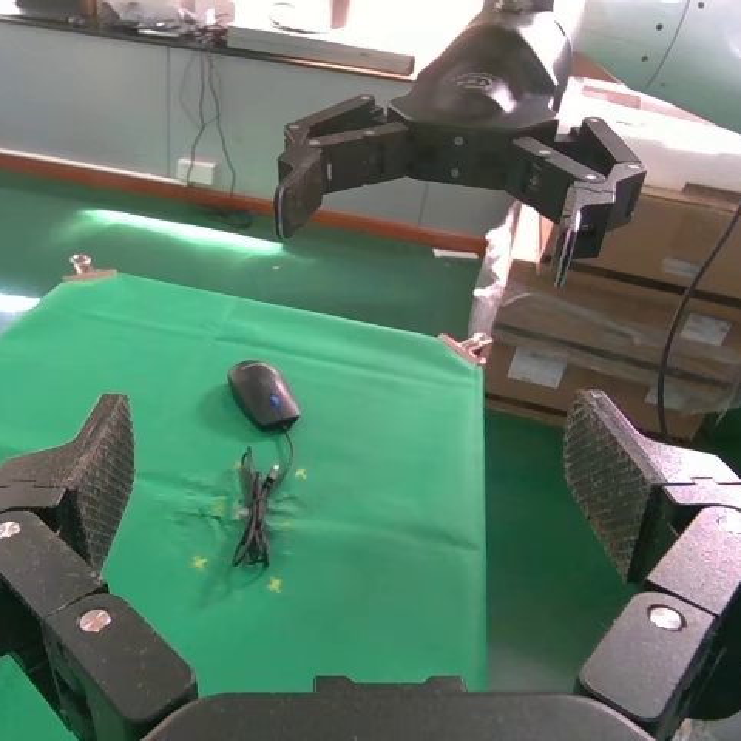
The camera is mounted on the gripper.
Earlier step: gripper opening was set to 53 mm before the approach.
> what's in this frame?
A view past a black gripper's open jaws to a table with a green cover and a few objects on it, with a second robot gripper above and cardboard boxes behind.
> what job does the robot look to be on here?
Probably picking up a wired computer mouse
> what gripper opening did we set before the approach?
53 mm
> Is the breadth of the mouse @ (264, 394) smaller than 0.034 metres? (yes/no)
no
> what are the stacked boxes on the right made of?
Cardboard, by the look of it
